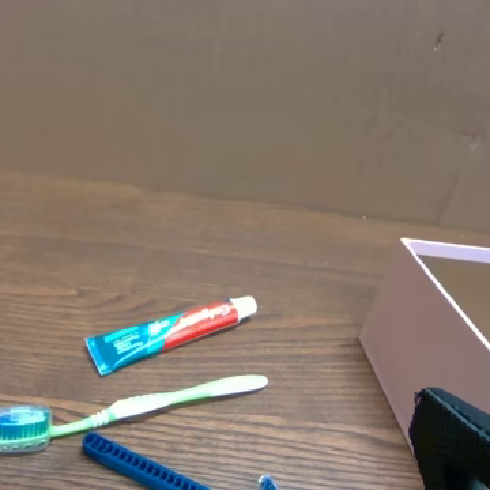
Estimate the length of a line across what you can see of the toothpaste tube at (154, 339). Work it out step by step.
Physical size: about 14.2 cm
Endpoints: (91, 357), (255, 312)
Size in the image = sqrt((255 - 91)^2 + (357 - 312)^2) = 170 px
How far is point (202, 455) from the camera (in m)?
0.272
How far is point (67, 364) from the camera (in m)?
0.320
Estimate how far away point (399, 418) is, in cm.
31.5
